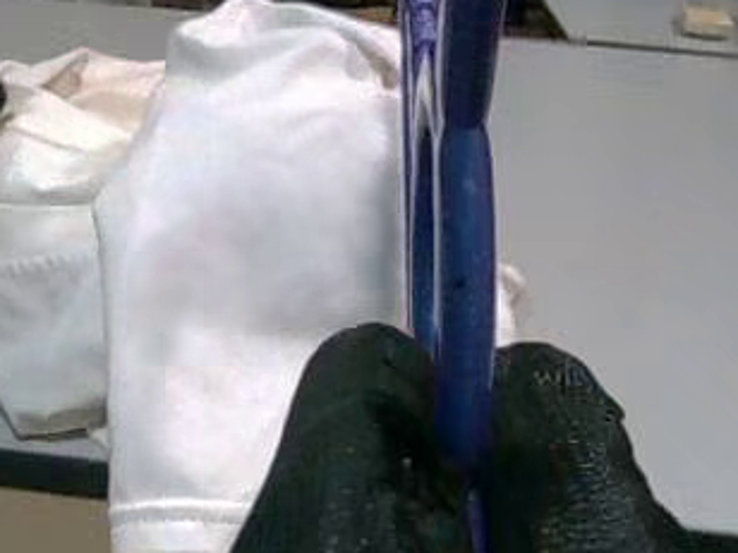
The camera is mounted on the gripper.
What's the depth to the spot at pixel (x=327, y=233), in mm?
305 millimeters
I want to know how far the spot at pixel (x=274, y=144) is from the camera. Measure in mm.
309 millimeters
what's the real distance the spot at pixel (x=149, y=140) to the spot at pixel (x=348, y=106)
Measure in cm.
6.6 centimeters
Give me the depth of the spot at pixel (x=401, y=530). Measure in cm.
6.5 centimeters
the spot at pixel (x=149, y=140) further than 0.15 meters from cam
yep
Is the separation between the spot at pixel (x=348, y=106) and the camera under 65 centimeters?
yep
